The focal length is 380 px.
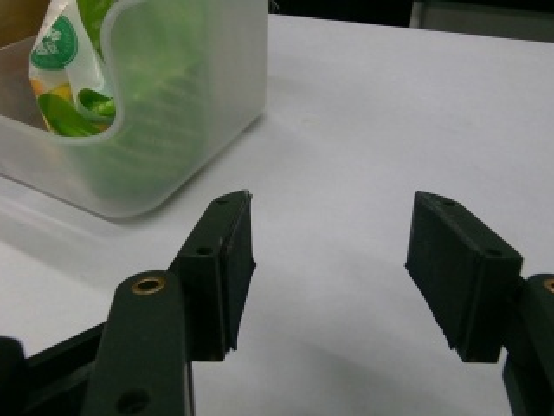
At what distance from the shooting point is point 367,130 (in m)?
0.23

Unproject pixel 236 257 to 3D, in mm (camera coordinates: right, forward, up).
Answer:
(-9, 84, -11)

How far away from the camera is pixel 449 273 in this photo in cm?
8.3

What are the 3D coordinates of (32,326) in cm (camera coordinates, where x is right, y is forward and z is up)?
(-9.1, 14.4, -4.4)

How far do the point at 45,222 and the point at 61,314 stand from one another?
5.9 centimetres

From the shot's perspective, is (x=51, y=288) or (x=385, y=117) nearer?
(x=51, y=288)

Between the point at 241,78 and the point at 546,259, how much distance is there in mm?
168

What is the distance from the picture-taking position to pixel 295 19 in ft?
1.29

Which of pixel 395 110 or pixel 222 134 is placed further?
pixel 395 110

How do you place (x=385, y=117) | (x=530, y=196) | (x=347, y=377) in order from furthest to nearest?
(x=385, y=117)
(x=530, y=196)
(x=347, y=377)

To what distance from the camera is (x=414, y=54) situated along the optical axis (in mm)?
315

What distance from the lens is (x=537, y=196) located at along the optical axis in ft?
0.59

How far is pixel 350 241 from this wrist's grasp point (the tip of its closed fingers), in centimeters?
5.6

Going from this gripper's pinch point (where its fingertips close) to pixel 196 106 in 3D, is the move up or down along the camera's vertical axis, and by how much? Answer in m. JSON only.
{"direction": "up", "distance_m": 0.055}

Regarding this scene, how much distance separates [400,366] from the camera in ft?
0.40

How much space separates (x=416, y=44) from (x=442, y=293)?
311mm

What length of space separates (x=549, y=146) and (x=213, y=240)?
219 millimetres

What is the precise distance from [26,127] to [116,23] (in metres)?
0.06

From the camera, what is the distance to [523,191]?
0.18 meters

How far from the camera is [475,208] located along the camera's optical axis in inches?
6.90

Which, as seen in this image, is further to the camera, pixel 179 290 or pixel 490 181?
pixel 490 181

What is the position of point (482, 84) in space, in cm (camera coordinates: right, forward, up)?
(15.3, 27.0, 9.2)

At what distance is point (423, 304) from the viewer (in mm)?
140

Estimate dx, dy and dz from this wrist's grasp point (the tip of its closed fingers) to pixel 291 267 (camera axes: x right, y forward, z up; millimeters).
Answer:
(-9, 45, -16)

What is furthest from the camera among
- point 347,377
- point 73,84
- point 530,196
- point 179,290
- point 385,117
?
point 385,117

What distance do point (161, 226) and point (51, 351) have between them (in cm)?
11.5

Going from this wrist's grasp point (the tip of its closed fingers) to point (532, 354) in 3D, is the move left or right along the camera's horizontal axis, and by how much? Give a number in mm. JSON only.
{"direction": "right", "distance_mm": 30}
